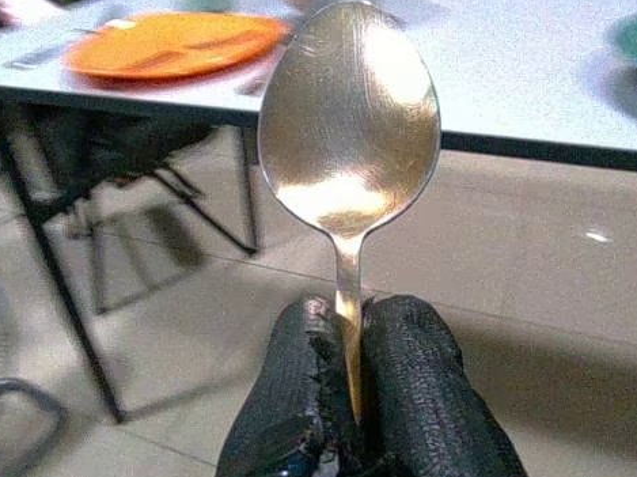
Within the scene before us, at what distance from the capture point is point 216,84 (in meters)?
0.50

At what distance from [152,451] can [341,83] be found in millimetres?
986

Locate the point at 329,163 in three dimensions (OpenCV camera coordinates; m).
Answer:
(0.002, -0.016, 0.117)

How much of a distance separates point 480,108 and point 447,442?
0.39m

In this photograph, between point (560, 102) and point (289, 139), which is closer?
point (289, 139)

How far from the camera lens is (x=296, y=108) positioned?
0.394 ft

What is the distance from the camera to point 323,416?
6.3 cm

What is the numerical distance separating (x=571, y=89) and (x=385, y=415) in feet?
1.41

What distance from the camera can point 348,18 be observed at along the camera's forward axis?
122 mm

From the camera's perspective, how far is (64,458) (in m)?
0.96

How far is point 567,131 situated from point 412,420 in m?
0.36

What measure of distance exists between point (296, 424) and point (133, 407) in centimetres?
108.0

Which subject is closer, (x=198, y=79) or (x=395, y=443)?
(x=395, y=443)

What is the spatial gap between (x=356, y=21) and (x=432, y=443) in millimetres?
94

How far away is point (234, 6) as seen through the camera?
73.3cm

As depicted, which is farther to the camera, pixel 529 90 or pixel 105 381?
pixel 105 381

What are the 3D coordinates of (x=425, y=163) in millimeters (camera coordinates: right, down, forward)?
(22, -15, 115)

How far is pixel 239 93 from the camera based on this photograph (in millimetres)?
483

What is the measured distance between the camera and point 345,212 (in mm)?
117

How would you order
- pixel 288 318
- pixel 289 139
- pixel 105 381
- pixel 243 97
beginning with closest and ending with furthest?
pixel 288 318, pixel 289 139, pixel 243 97, pixel 105 381

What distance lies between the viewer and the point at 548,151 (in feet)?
1.20

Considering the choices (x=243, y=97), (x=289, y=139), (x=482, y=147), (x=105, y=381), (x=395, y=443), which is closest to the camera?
(x=395, y=443)

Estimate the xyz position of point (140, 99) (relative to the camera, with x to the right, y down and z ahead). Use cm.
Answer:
(-15.9, -12.3, 49.3)
